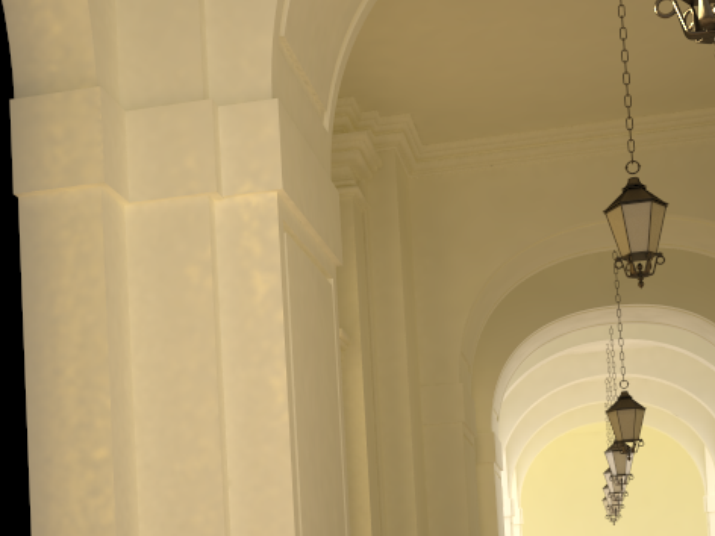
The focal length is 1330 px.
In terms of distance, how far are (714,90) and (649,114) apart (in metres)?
0.76

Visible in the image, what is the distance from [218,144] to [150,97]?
39 cm

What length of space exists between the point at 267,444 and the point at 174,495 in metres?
0.48

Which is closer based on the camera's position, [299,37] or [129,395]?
[129,395]

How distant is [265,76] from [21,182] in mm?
1233

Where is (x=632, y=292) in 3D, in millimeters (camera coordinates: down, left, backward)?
(378, -3798, -18884)

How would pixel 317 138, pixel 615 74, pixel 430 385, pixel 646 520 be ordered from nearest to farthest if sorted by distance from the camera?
pixel 317 138 < pixel 615 74 < pixel 430 385 < pixel 646 520

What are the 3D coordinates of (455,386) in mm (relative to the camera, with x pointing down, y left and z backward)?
(1281, -1057, -14428)

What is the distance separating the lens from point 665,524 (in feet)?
129

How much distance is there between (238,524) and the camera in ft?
19.4

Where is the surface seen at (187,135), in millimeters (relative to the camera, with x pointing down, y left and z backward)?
(-593, 781, -6232)

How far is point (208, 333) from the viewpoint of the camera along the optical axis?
603 centimetres

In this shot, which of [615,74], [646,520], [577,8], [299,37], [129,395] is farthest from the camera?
[646,520]

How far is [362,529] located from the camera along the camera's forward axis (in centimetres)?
1251

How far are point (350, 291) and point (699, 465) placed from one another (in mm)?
23511

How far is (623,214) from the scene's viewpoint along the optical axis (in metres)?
10.8

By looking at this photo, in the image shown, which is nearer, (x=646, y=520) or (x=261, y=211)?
(x=261, y=211)

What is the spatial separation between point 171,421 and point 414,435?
310 inches

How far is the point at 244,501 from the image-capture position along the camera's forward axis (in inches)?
233

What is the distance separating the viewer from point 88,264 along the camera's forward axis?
589 centimetres

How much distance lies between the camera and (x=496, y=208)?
48.7 feet

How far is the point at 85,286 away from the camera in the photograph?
5867mm

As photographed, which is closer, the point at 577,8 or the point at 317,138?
the point at 317,138
